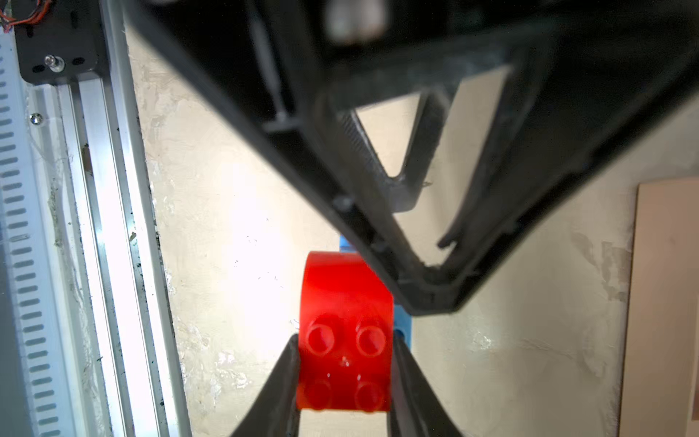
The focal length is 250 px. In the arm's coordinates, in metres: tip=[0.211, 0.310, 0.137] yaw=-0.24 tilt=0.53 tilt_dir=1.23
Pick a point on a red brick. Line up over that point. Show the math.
Red brick: pixel (340, 295)
Where the gripper would land: (347, 356)
Offset right in the picture ≈ -0.003 m
Offset up in the picture ≈ 0.025 m
Picture right, in the arm's axes = (cos(yaw), sin(yaw)) = (cos(-0.24), sin(-0.24)) = (0.971, -0.238)
Picture up, in the arm's axes = (-sin(yaw), cos(yaw)) = (0.238, 0.971)
Move = offset right · picture right + offset up · picture up = -0.003 · (0.971, -0.238) + 0.025 · (0.238, 0.971) = (0.003, 0.025) m
New position = tip + move = (0.211, 0.310) + (0.003, 0.025) = (0.214, 0.335) m
Distance to move = √(0.003² + 0.025²) = 0.025 m
Lined up before moving (within 0.02 m)? 0.025 ≥ 0.02, so no
